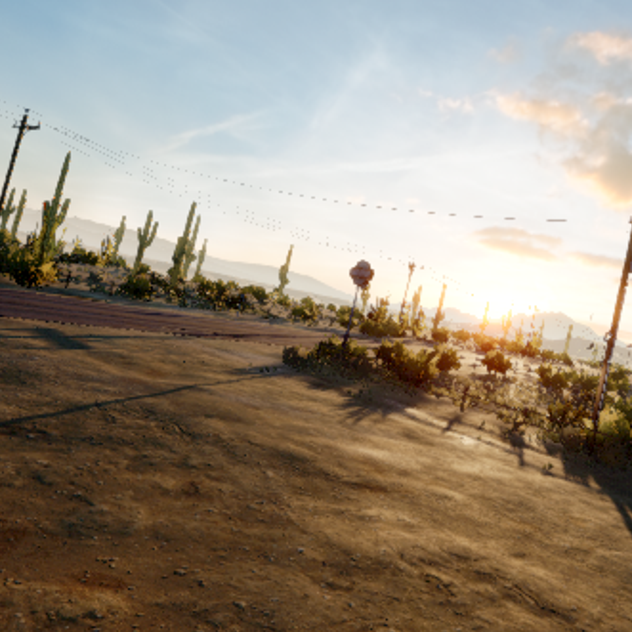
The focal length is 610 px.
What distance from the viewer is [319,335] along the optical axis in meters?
43.2

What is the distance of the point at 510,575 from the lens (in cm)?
830

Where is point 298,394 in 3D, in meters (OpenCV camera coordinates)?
(-0.36, 2.32, 18.41)

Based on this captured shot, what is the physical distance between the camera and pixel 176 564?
23.9ft

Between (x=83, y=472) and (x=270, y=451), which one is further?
(x=270, y=451)

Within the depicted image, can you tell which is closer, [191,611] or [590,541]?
[191,611]

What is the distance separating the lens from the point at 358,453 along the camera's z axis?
1305 cm

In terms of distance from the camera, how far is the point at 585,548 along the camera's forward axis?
1002cm

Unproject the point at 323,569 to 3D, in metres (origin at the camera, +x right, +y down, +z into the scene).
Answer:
(0.16, 3.08, 7.64)

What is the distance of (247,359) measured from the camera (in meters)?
23.3

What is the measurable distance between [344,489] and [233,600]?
4.34 m

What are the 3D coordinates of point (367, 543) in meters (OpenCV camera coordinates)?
(0.77, 3.14, 8.58)

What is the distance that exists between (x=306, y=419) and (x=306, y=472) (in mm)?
4043

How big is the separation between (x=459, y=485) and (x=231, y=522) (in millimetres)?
5553

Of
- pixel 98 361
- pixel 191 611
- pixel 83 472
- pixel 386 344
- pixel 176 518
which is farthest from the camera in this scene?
pixel 386 344

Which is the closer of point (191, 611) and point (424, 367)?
point (191, 611)

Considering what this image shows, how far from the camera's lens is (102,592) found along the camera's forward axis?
644 centimetres

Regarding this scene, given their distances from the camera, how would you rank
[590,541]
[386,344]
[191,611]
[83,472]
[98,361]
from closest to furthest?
[191,611] → [83,472] → [590,541] → [98,361] → [386,344]

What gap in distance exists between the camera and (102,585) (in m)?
6.62

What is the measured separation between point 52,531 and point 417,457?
8282mm

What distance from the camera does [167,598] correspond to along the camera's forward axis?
6538mm

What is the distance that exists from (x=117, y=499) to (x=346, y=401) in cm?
1090

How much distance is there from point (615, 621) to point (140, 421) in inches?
349
